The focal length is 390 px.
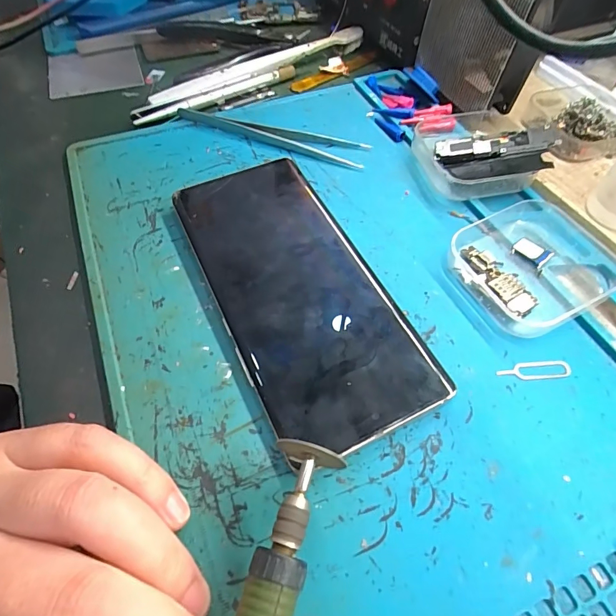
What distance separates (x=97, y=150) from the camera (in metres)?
0.253

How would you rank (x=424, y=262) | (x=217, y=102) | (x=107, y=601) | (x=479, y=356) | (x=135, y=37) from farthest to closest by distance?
1. (x=135, y=37)
2. (x=217, y=102)
3. (x=424, y=262)
4. (x=479, y=356)
5. (x=107, y=601)

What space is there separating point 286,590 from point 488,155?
235 millimetres

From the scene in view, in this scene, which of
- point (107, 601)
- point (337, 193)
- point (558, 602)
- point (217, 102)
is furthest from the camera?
point (217, 102)

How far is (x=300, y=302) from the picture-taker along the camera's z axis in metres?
0.181

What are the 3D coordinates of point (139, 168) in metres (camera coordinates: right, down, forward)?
(-0.105, -0.087, 0.245)

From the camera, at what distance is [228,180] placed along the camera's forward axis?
0.225 m

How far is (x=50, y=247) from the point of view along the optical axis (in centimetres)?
21.0

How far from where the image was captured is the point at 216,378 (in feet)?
0.555

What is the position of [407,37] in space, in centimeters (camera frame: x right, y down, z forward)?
(7.1, -19.4, 28.3)

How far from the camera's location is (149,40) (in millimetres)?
328

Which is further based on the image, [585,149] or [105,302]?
[585,149]

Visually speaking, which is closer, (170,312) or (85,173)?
(170,312)

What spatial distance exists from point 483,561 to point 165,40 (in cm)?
40.4

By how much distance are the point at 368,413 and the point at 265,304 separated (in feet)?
0.219

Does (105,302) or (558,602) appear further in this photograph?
(105,302)

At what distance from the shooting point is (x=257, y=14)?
35.6 centimetres

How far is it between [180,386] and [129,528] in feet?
0.204

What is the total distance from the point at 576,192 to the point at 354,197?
0.462 feet

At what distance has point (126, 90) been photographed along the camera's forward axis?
11.52 inches

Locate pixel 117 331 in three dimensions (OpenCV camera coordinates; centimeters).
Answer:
(-8.7, 1.1, 18.1)

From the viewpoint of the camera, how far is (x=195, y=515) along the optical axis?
0.141 meters

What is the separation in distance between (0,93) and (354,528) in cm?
37.0
